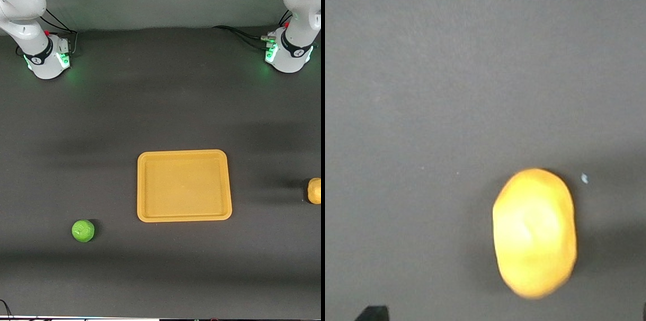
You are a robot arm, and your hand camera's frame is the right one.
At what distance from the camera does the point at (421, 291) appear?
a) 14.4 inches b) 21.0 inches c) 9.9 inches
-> a
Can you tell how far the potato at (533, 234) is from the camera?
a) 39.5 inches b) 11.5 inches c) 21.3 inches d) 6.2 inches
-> b
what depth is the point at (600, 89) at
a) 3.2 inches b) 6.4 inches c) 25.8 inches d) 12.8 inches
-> d
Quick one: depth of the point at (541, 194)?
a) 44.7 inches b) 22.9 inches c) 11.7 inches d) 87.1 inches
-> c
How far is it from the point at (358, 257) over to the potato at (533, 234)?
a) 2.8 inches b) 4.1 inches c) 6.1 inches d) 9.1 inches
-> c
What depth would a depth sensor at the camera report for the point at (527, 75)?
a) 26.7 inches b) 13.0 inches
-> b
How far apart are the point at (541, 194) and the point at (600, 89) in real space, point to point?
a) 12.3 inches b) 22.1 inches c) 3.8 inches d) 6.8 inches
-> c
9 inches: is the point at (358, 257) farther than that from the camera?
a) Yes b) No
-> a
